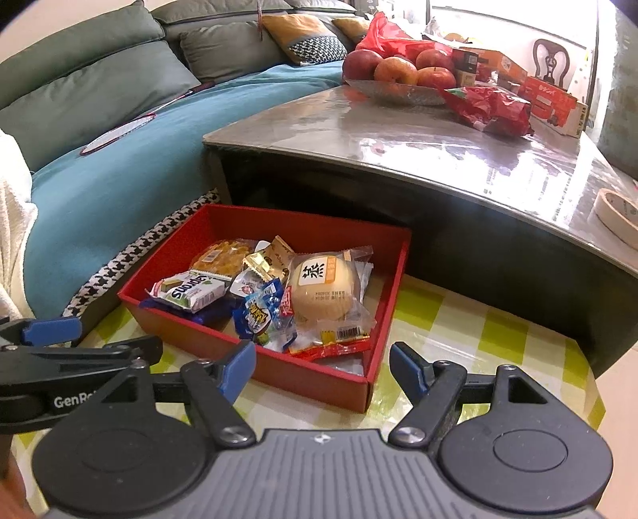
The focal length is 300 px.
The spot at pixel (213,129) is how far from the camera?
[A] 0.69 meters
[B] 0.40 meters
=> B
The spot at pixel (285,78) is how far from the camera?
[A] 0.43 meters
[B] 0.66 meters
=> B
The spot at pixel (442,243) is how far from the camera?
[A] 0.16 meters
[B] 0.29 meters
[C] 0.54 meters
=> B
